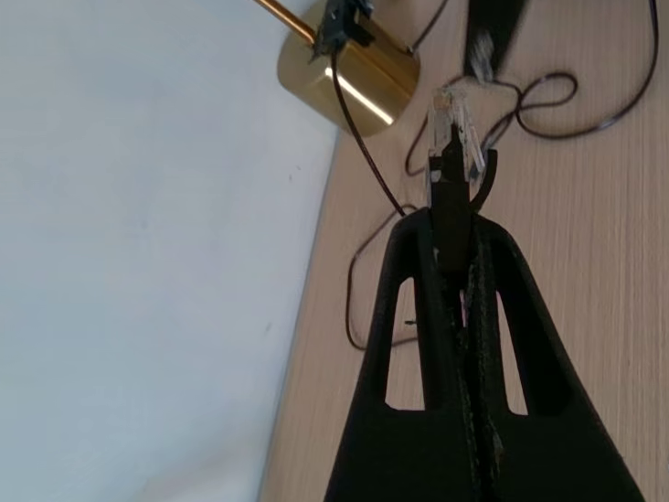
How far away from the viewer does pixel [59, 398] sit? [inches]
18.5 in

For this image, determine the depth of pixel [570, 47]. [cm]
51.9 cm

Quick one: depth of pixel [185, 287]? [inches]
21.8 in

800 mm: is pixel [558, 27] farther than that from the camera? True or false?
False

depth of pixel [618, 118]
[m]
0.455 m

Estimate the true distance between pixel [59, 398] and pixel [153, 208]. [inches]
6.8 in

